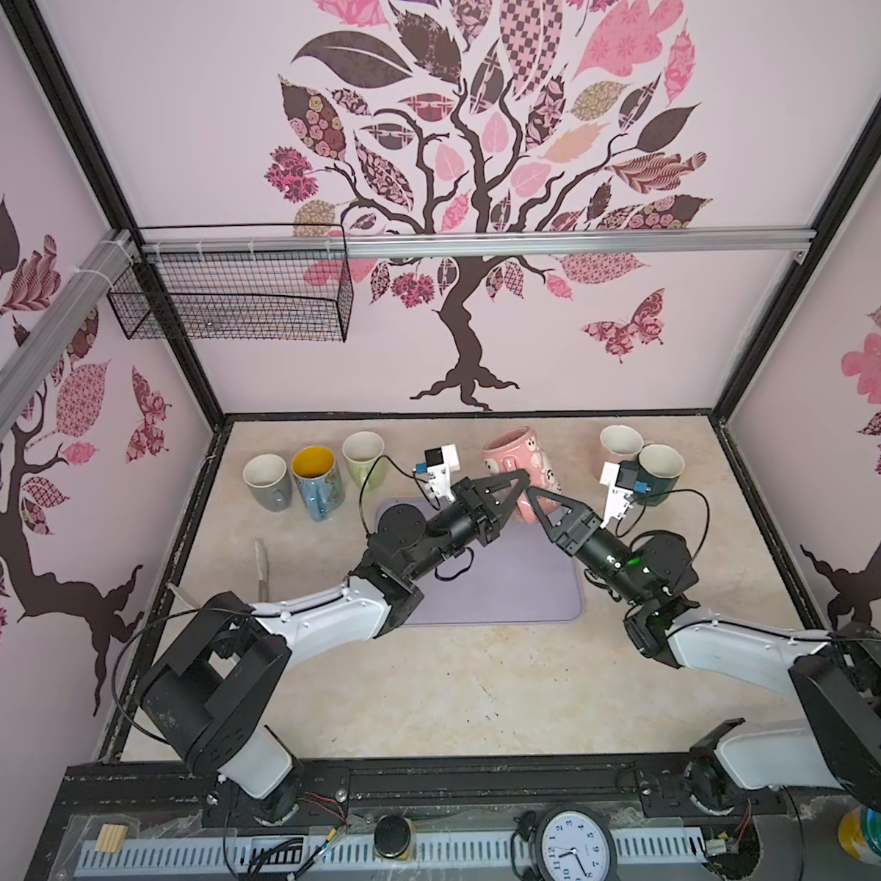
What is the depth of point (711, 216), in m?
0.930
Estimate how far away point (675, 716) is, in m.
0.826
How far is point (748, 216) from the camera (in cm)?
93.7
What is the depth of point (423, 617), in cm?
93.2
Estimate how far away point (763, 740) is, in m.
0.577
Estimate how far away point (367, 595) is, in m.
0.622
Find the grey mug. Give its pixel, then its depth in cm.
(266, 474), 102.8 cm
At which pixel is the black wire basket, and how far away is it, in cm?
(248, 283), 96.9 cm
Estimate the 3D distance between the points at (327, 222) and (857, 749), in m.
0.984
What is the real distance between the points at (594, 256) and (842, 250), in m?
0.412
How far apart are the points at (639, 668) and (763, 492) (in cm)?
52.6
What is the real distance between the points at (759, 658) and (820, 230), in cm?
78.0
